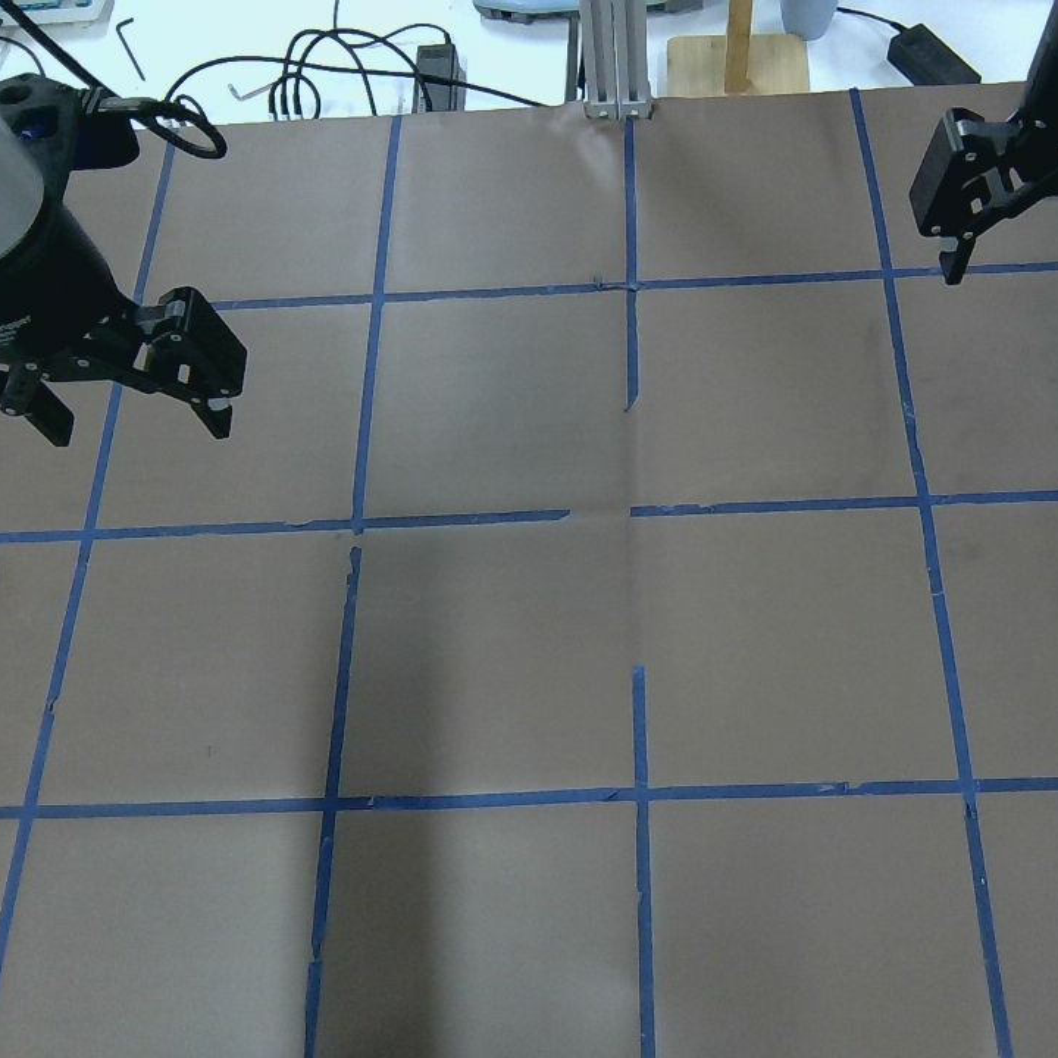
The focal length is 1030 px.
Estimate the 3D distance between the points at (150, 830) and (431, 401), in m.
0.426
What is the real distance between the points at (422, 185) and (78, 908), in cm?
72.2
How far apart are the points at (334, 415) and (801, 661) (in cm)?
47.4
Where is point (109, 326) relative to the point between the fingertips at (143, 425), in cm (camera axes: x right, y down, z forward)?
3.0, -3.6, -10.0
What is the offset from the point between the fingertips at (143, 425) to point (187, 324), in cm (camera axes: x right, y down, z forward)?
6.4, -3.9, -9.4
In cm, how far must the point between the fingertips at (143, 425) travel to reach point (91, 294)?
13.4
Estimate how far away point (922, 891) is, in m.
0.746
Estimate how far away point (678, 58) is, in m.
1.208
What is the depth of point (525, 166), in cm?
105.1
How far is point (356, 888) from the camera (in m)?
0.767
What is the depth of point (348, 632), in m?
0.855
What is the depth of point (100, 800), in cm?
80.5
